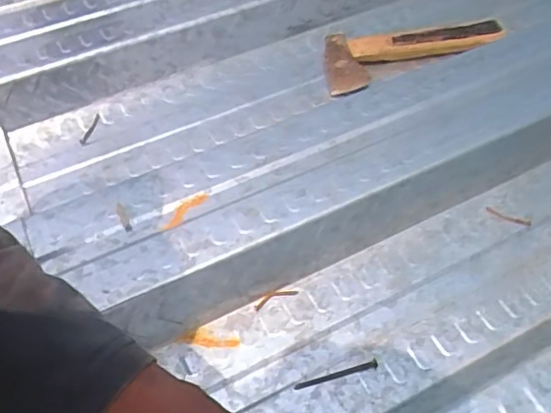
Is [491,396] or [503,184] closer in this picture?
[491,396]

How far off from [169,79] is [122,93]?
0.06 meters

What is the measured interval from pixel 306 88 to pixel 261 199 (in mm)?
216

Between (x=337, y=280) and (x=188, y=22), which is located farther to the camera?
(x=188, y=22)

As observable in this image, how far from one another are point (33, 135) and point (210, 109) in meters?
0.21

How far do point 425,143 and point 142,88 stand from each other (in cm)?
34.9

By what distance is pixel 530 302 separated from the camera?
1.702ft

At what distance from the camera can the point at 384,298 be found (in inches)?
20.50

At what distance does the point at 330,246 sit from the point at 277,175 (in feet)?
0.28

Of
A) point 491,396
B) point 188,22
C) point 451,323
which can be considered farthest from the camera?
point 188,22

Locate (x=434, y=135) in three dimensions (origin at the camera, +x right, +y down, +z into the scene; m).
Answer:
(0.166, -0.074, 0.574)

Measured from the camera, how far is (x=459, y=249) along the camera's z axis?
1.814 ft

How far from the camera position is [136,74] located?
26.86 inches

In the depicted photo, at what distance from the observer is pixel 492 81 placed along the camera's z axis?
0.61m

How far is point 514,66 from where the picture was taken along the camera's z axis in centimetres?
62.5

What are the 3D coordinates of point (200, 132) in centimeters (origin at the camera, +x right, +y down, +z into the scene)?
(-8.8, -8.7, 64.6)

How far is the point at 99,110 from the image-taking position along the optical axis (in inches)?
26.40

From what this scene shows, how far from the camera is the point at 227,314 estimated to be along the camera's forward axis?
0.51 metres

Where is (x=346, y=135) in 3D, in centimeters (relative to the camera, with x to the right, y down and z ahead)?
(7.4, -7.4, 57.3)

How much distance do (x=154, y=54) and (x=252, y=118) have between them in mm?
153

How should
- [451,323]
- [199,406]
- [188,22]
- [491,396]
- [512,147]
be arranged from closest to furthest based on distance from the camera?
[199,406] < [491,396] < [451,323] < [512,147] < [188,22]

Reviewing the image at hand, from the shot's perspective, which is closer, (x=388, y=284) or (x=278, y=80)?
(x=388, y=284)

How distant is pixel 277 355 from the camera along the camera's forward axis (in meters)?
0.49
